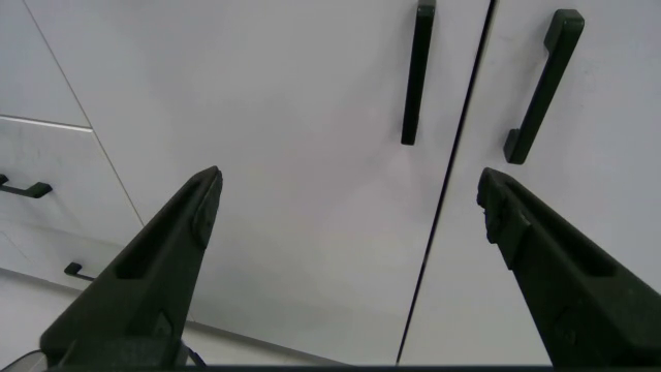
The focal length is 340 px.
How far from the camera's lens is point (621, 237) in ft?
0.915

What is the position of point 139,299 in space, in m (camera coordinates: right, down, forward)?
(-0.039, 0.024, 0.069)

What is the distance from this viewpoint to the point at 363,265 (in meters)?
0.393

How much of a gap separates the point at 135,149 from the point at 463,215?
352 mm

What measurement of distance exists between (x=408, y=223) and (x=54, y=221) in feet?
1.882

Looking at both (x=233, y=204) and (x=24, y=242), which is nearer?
(x=233, y=204)

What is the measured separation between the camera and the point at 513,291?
355mm

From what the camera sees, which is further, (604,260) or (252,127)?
(252,127)

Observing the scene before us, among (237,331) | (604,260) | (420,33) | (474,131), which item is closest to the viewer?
(604,260)

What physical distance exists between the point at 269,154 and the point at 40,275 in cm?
76.2

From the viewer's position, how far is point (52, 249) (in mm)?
629

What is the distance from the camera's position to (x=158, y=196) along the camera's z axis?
418 millimetres

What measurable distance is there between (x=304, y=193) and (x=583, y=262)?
27.6 centimetres

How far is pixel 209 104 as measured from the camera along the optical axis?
11.93 inches

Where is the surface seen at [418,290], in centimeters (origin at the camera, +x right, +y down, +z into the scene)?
(11.0, 12.6, 40.0)

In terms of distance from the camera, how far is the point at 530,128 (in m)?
0.217

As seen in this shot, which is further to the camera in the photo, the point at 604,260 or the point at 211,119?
the point at 211,119

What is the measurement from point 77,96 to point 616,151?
48.4cm

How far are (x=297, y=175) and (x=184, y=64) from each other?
0.454ft

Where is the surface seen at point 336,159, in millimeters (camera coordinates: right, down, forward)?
(8, -23, 304)

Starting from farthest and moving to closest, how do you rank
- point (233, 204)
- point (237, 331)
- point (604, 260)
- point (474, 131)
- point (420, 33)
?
point (237, 331), point (233, 204), point (474, 131), point (420, 33), point (604, 260)

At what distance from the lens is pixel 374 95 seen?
25.4 centimetres

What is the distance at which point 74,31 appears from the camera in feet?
0.966
